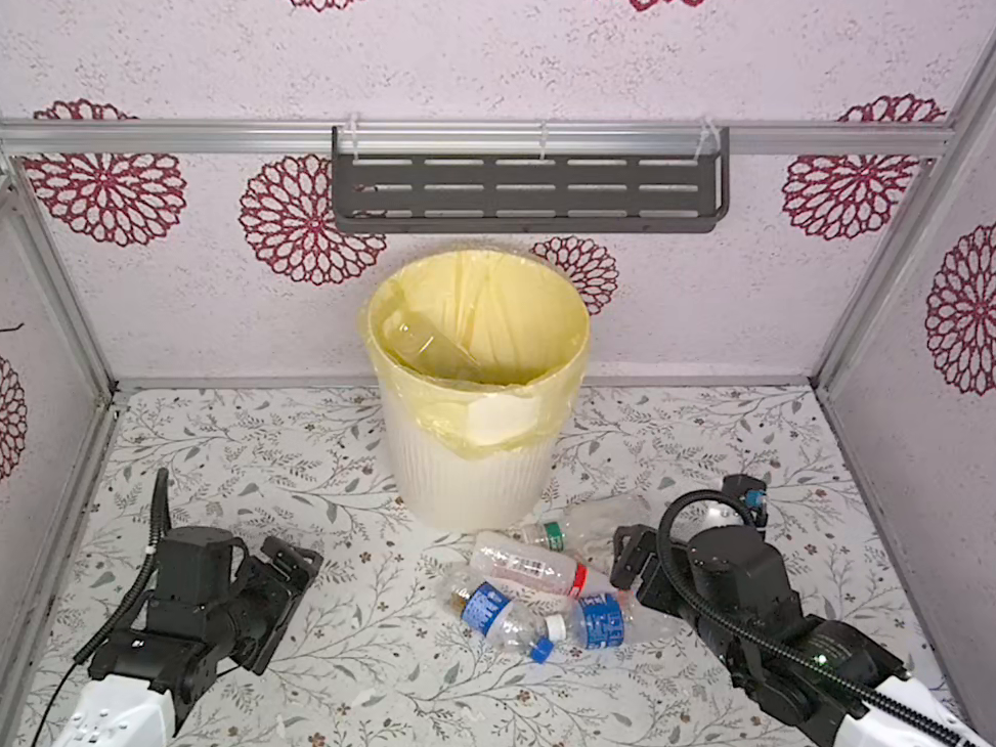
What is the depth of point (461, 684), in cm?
91.9
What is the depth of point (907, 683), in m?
0.526
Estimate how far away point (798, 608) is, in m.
0.592
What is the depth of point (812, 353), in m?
1.251
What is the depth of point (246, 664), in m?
0.765
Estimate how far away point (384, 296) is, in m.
0.940
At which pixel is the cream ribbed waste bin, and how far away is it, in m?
(424, 475), 1.108 m
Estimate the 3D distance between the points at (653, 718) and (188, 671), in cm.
55.5
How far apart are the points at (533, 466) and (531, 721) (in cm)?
30.7
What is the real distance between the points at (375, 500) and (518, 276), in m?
0.372
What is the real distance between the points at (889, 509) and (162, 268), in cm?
113.0
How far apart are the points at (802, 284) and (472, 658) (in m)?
0.742
